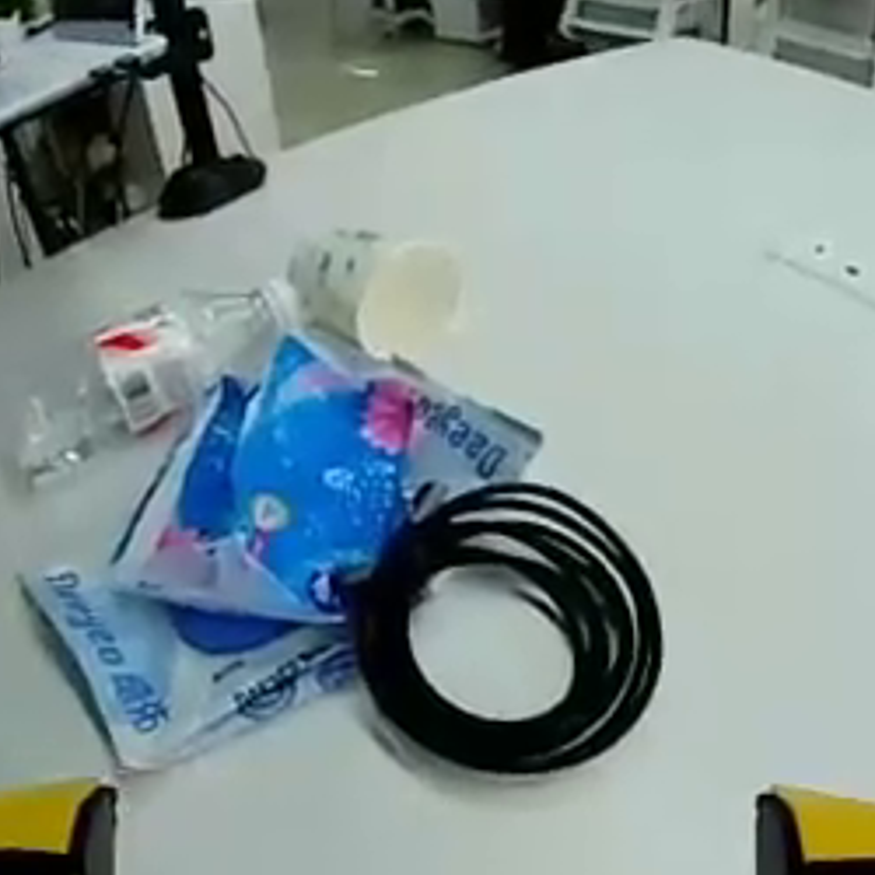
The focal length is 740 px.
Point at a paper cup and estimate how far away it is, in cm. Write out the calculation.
Location: (386, 292)
Edge pixels: (291, 278), (456, 309)
Apparent span = √((456 - 291)² + (309 - 278)²) = 168 px
Actual span ≈ 9.6 cm
Distance = focal length · actual span / apparent span = 740 · 9.6 / 168 = 42.3 cm
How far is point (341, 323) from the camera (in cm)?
38.7
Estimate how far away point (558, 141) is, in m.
0.645
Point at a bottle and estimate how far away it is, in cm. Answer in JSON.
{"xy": [145, 369], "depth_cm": 35.4}
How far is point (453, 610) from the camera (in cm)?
28.6
